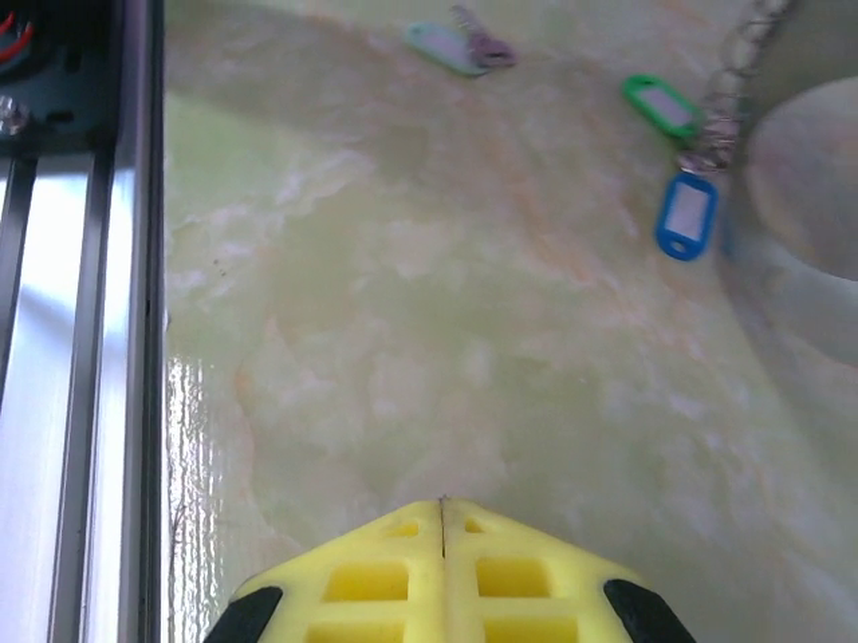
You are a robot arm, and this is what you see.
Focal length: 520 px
Question: Is the blue tag @ (684,228) too wide for fingers limited to a 9 mm opening?
[a] No [b] Yes
Answer: b

Question: Should the blue tag @ (684,228) go down or up in the frame in order to reach the green tag @ (675,114)?
[a] down [b] up
Answer: b

